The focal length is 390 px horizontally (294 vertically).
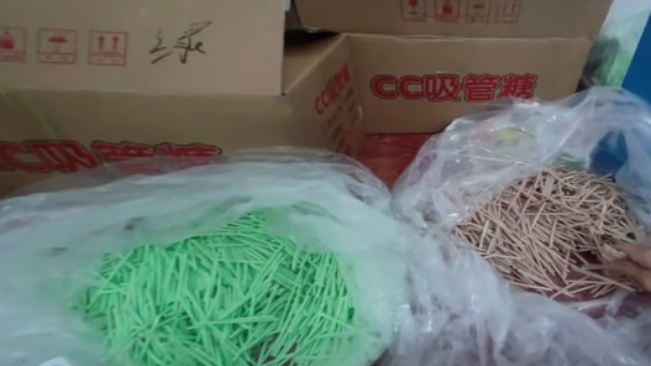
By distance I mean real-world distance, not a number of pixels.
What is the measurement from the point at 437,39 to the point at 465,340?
56.1 centimetres

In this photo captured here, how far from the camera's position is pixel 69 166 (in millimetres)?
610

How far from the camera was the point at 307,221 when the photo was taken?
1.365ft

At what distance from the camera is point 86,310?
515 millimetres

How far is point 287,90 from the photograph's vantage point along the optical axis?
0.450 metres

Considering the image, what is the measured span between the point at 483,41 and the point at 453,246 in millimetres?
452

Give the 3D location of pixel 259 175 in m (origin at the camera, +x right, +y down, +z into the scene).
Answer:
(-0.060, -0.011, 0.453)

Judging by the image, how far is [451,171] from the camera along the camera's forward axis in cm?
51.7

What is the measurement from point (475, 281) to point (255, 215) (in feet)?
0.939

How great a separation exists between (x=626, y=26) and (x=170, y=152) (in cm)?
74.2

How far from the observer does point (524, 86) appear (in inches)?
25.09

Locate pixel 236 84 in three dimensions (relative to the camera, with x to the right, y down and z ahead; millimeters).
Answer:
(-82, -134, 452)

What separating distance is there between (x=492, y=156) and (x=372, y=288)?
0.281m

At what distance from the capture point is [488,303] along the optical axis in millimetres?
380

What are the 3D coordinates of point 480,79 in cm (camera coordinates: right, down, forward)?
(26.6, -24.7, 64.1)

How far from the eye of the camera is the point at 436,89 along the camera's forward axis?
2.218ft

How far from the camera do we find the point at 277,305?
47.9 centimetres
